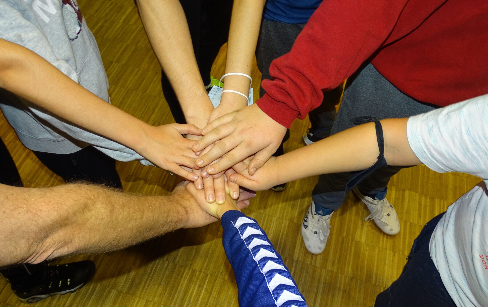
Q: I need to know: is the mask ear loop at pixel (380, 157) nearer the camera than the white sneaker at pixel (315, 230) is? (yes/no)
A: Yes
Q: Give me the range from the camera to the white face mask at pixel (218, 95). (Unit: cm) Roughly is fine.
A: 105 cm
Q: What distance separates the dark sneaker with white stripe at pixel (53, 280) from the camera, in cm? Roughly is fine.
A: 114 cm
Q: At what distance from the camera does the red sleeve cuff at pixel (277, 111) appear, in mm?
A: 869 mm
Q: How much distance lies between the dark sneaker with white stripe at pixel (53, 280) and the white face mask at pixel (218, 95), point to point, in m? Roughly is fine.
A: 0.68 m
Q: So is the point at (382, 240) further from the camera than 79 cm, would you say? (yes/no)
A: Yes
